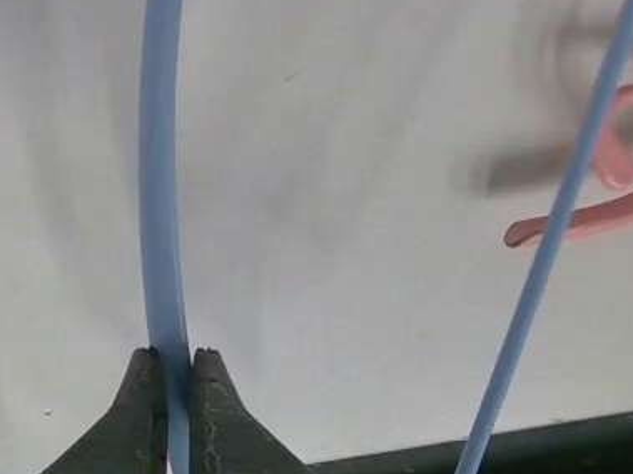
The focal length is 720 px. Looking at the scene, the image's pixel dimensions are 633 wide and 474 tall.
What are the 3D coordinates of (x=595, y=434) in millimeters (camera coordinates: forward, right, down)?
(275, 99, 72)

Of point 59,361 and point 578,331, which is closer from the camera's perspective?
point 59,361

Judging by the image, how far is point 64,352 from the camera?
0.196 metres

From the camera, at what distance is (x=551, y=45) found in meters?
0.224

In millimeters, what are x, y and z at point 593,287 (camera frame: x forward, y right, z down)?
(251, 88, 17)

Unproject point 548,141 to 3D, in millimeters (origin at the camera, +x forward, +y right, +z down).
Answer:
(231, 68, -28)

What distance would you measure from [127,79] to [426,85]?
84 mm

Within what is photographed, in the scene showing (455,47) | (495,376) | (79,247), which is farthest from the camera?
(495,376)

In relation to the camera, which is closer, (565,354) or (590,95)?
(590,95)

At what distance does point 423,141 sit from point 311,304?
0.189 ft

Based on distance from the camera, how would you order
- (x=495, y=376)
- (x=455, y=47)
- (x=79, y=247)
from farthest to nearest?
1. (x=495, y=376)
2. (x=455, y=47)
3. (x=79, y=247)

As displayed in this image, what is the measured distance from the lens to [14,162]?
7.06 inches

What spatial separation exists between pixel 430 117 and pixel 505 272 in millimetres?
57

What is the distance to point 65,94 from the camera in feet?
0.590

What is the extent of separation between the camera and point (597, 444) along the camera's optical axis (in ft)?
0.911

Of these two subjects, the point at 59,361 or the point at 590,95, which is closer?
the point at 59,361

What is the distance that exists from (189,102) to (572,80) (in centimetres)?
11.4

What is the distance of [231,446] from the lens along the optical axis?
91 mm

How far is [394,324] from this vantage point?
23.0 centimetres

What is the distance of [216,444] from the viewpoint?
90 mm

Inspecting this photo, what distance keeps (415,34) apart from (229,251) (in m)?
0.079

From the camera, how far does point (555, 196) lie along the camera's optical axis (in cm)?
23.7

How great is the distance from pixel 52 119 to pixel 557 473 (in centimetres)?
22.0
